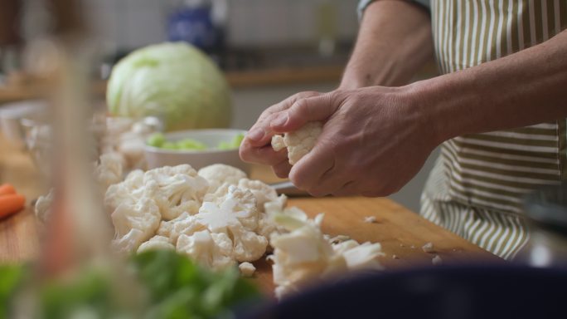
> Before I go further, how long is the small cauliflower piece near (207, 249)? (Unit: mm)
63
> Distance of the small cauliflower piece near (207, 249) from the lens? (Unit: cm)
109.7
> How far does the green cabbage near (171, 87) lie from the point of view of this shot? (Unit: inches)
67.3
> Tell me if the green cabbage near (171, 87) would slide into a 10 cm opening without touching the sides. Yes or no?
no
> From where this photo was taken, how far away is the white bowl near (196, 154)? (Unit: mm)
1398
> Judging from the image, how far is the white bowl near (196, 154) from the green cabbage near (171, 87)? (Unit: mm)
337
